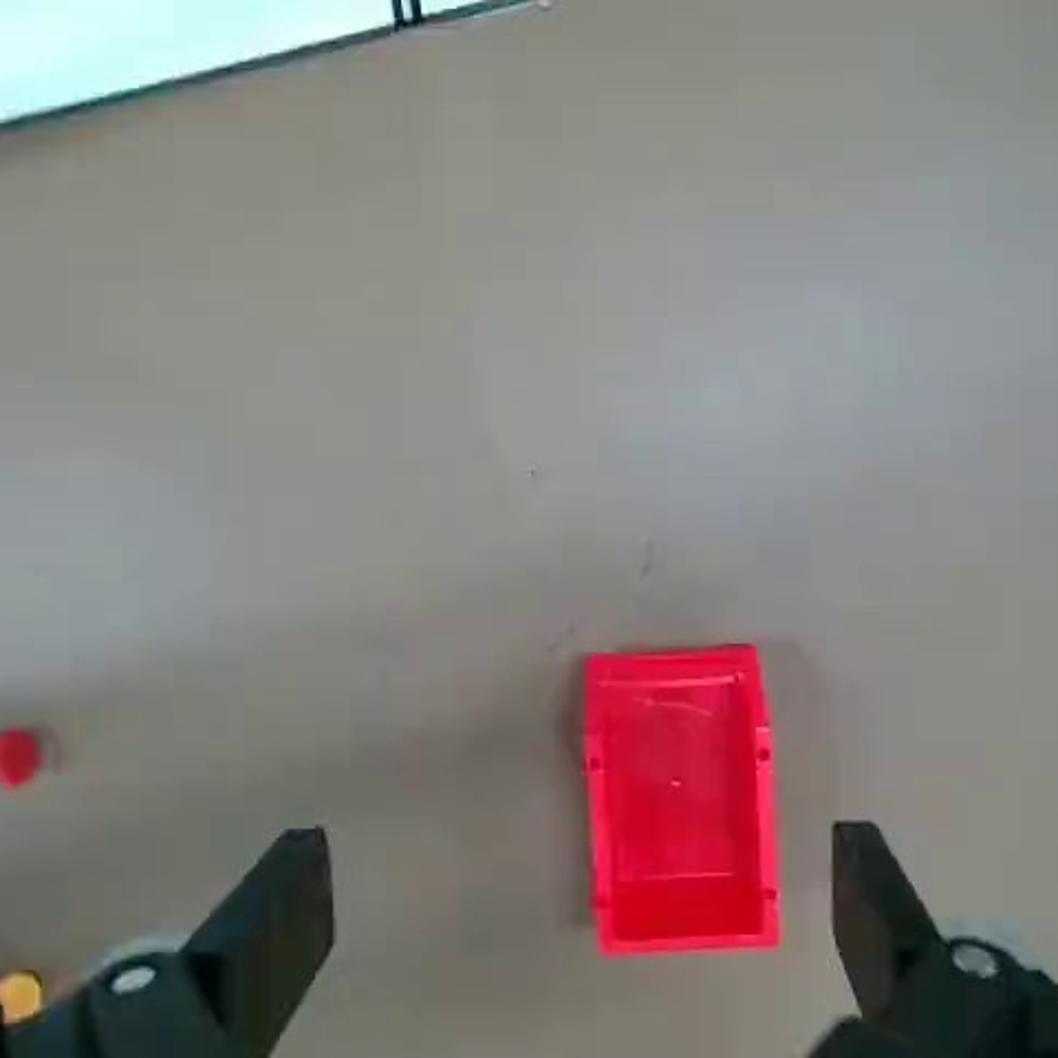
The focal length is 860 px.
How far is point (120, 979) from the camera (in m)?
0.097
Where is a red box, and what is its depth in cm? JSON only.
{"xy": [682, 796], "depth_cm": 57.1}
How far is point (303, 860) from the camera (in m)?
0.135
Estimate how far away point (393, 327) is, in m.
0.569
